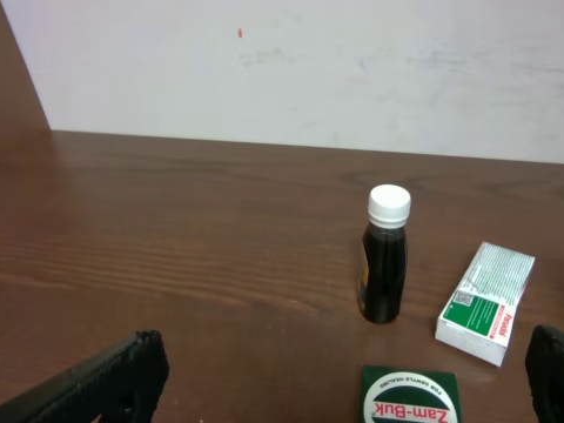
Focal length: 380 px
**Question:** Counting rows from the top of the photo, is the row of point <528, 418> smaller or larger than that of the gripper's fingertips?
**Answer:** larger

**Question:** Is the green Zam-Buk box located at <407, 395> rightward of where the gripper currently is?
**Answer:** yes

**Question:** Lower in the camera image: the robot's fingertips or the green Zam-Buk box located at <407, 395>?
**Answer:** the green Zam-Buk box located at <407, 395>

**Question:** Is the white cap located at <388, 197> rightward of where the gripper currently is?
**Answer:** yes

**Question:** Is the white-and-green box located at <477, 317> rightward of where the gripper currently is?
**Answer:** yes

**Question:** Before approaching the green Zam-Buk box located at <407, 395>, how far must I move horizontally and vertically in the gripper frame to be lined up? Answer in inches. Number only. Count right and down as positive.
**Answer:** (1.7, 5.3)

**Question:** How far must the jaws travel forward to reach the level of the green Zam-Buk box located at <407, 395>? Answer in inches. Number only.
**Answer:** 3.6

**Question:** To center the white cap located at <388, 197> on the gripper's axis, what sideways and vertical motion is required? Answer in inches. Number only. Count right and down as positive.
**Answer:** (1.4, 1.4)

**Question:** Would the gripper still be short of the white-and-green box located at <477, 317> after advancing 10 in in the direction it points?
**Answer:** no

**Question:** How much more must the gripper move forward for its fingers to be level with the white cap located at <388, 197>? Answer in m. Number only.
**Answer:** 0.173

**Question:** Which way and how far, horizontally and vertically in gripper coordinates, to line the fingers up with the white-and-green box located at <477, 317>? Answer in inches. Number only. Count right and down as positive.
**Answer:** (4.2, 4.9)

